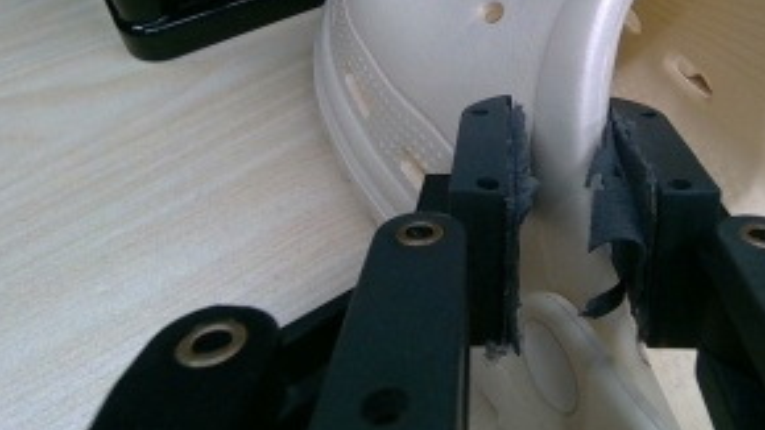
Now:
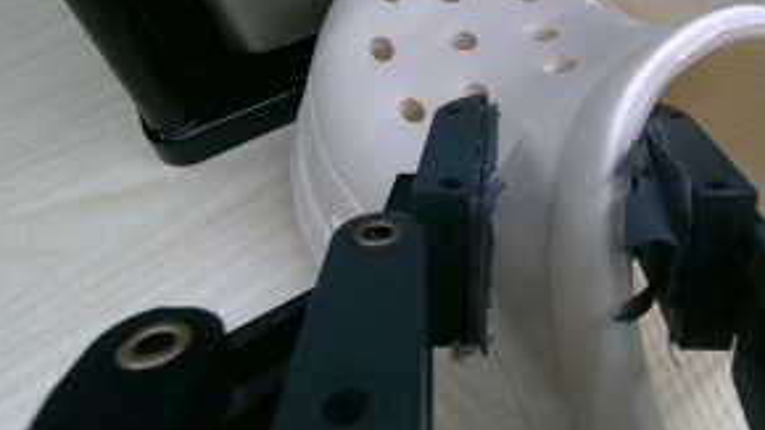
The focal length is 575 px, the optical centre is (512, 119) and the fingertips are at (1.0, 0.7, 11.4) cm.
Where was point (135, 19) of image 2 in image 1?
out of view
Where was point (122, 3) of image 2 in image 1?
out of view
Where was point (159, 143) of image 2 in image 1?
[131, 36]
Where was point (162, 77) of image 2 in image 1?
out of view
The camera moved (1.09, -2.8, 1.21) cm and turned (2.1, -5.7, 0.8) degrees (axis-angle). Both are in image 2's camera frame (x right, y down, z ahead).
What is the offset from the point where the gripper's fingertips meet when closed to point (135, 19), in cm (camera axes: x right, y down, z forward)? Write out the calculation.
In image 1: out of view, so can't triangulate
Estimated depth: about 16.9 cm
Right of the camera = (x - centre x) * depth / focal length = (135 - 512) * 16.9 / 575 = -11.1 cm
Down from the camera = (y - centre y) * depth / focal length = (19 - 119) * 16.9 / 575 = -2.9 cm
Offset = (right, down, depth) - fingertips = (-11.1, -2.9, 16.9) - (1.0, 0.7, 11.4) = (-12.1, -3.6, 5.5) cm
Between the fingers? no
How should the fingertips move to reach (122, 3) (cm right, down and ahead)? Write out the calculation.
In image 1: out of view, so can't triangulate
Estimated depth: about 16.3 cm
Right of the camera = (x - centre x) * depth / focal length = (122 - 512) * 16.3 / 575 = -11.1 cm
Down from the camera = (y - centre y) * depth / focal length = (3 - 119) * 16.3 / 575 = -3.3 cm
Offset = (right, down, depth) - fingertips = (-11.1, -3.3, 16.3) - (1.0, 0.7, 11.4) = (-12.1, -4.0, 4.9) cm
Between the fingers? no
